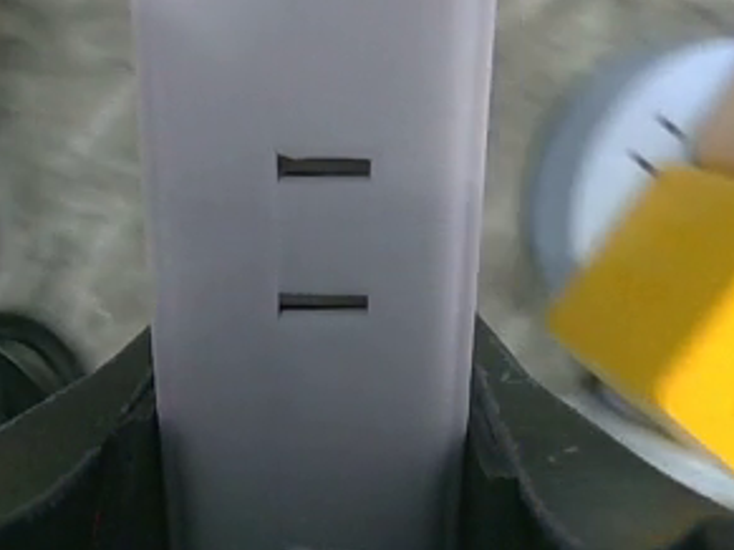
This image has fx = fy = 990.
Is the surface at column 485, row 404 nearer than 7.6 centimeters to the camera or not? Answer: no
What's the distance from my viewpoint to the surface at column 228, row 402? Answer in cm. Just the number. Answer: 9.8
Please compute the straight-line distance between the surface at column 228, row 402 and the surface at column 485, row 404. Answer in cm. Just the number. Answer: 2.6
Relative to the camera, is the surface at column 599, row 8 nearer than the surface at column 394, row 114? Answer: no
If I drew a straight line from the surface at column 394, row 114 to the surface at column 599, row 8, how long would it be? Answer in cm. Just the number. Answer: 21.8
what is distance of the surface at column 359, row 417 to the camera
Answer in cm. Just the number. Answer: 9.9
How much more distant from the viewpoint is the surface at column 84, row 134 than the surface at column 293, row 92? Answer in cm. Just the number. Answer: 17.1
